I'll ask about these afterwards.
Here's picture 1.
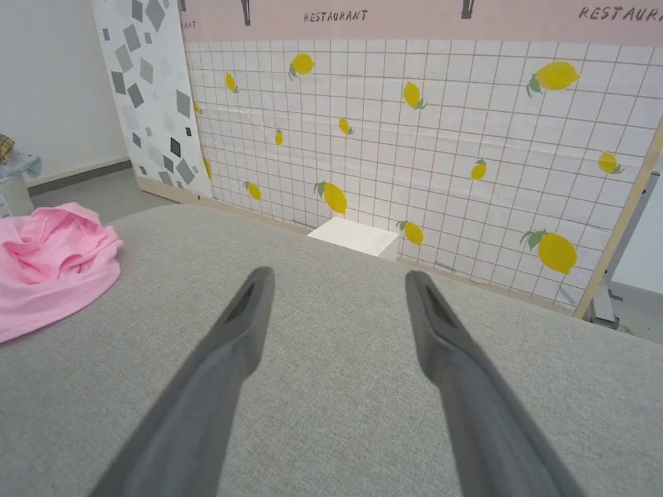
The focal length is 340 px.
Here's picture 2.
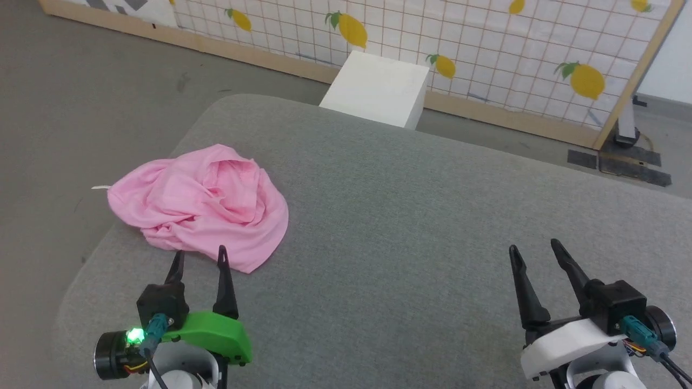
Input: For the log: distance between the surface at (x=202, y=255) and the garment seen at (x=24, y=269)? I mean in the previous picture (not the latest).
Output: 7.1 in
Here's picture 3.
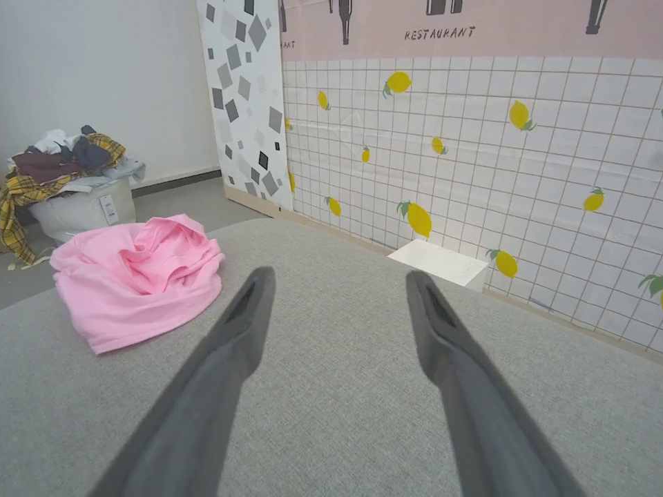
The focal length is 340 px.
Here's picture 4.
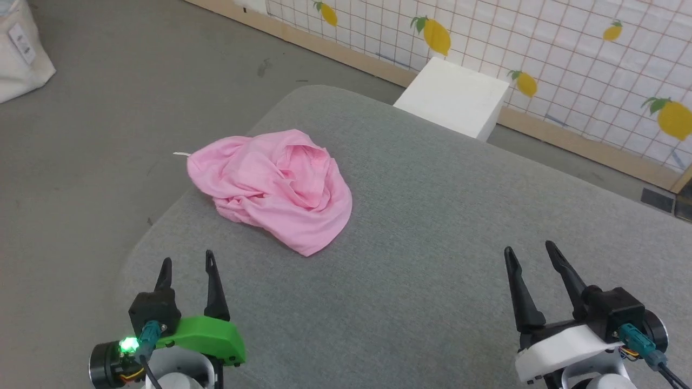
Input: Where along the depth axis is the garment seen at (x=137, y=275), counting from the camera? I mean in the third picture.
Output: 14.6 in
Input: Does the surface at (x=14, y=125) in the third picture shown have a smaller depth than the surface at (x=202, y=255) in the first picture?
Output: no
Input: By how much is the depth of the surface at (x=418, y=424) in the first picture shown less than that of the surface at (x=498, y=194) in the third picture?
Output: 22.1 in
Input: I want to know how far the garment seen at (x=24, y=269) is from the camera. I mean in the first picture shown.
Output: 13.6 in
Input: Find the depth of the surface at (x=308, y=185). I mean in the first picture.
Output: 41.6 in
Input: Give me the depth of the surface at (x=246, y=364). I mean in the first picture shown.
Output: 3.4 in
